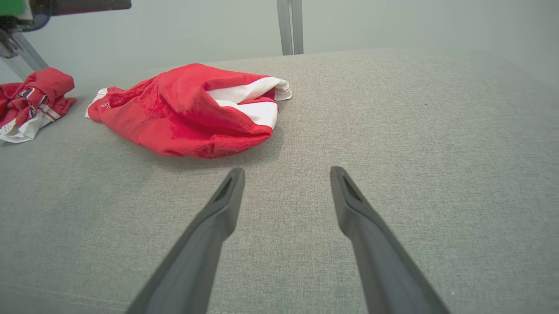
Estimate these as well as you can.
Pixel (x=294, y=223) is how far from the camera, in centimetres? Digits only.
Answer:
21.3
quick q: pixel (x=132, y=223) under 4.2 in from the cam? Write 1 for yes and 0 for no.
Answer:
0
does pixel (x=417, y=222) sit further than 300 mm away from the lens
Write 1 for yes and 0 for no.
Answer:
0
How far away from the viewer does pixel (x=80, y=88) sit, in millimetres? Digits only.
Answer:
488
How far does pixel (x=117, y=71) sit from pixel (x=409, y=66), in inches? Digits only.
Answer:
39.8
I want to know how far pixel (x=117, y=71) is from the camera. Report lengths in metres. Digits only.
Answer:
0.842
